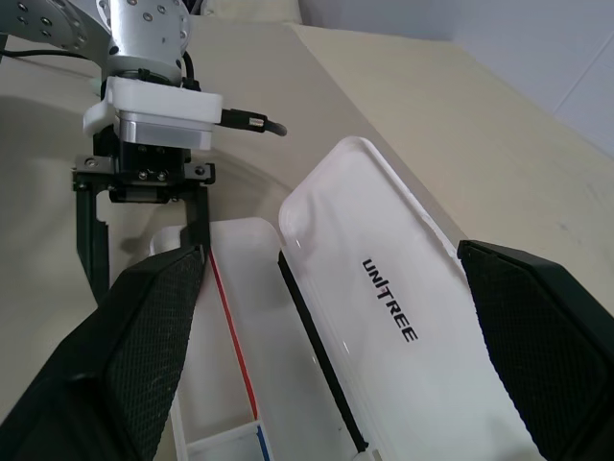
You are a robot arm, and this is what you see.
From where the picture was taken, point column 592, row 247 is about 42.6 centimetres away.
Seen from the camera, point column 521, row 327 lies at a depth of 7.5 centimetres.
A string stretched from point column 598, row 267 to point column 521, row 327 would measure 42.6 centimetres.
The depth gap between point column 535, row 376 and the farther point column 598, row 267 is 33.1 centimetres.
